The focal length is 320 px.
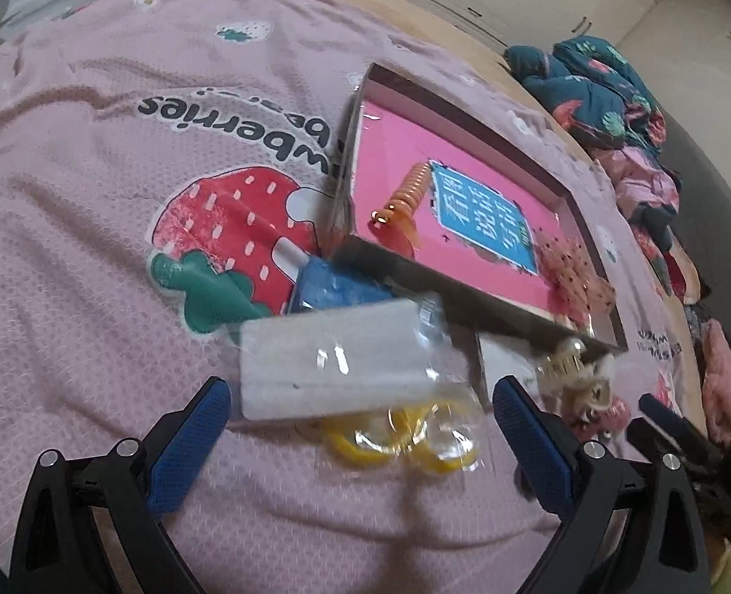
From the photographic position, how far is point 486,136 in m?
0.307

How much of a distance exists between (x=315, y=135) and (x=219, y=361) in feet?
0.544

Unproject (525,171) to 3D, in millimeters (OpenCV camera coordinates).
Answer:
(194, -151, 337)

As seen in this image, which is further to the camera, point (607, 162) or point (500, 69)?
point (500, 69)

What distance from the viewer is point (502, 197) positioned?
0.985 feet

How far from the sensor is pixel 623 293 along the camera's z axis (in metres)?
0.381

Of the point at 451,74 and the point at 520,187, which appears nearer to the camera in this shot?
the point at 520,187

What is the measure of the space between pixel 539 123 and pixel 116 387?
749 millimetres

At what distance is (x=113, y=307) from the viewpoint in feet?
0.334

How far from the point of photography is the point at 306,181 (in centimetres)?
18.9

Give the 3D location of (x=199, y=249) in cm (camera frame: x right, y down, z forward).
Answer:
(-7.6, -2.2, 13.4)

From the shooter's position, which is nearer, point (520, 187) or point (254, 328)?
point (254, 328)

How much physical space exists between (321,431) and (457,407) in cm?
7.4

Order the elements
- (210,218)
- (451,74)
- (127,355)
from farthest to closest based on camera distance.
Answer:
(451,74) → (210,218) → (127,355)

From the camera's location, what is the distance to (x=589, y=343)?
0.689 feet

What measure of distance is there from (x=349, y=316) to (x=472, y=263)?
0.462 feet

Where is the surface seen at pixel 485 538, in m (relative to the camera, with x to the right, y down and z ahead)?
(0.066, 0.131, 0.131)

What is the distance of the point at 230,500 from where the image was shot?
0.095m

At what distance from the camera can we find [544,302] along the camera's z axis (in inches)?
10.16

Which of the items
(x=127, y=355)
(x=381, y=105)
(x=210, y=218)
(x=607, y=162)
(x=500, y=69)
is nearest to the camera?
(x=127, y=355)

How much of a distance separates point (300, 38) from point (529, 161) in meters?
0.301

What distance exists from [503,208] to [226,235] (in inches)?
9.97

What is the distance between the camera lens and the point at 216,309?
0.120 m
